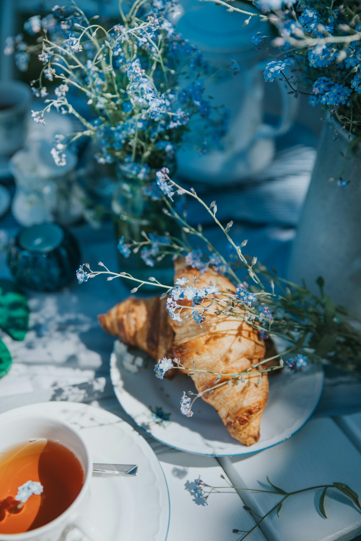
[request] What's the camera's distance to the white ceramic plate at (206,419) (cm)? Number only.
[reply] 59.7
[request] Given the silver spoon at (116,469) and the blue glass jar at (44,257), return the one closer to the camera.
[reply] silver spoon
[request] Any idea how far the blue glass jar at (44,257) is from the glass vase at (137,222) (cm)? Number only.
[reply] 9.1
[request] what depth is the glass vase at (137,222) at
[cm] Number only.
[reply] 66.0
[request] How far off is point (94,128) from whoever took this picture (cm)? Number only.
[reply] 58.7
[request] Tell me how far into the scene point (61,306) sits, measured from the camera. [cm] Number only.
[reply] 70.0
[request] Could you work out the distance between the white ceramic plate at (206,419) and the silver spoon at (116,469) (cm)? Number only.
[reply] 9.4
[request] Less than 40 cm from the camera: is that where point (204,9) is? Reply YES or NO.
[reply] NO.
